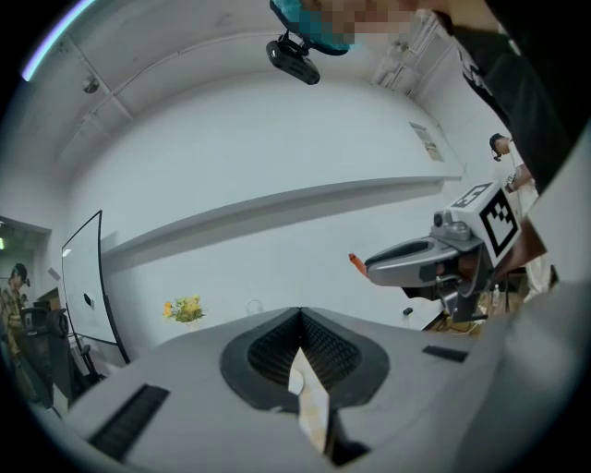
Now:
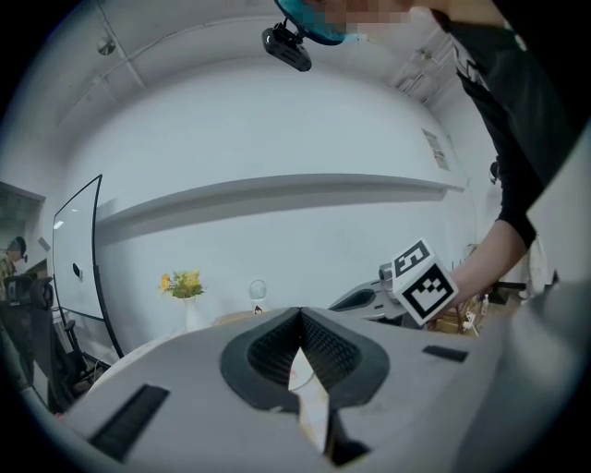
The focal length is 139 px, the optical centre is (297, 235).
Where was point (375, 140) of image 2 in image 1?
[361, 143]
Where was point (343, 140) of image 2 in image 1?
[327, 149]
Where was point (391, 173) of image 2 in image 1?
[382, 175]
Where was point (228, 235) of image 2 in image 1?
[224, 257]
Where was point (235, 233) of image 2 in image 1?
[231, 255]
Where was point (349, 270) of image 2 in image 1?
[348, 280]
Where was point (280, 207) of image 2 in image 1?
[271, 225]
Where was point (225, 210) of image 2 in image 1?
[219, 233]
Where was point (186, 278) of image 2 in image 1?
[186, 304]
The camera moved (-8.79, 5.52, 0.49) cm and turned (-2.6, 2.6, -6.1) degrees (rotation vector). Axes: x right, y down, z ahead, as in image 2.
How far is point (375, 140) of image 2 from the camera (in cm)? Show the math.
In image 1: (361, 143)
Lens distortion: too large to triangulate
Depth by eye ≈ 88.3 cm
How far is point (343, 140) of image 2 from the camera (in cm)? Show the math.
In image 1: (327, 149)
Lens distortion: too large to triangulate
Depth by eye ≈ 82.6 cm
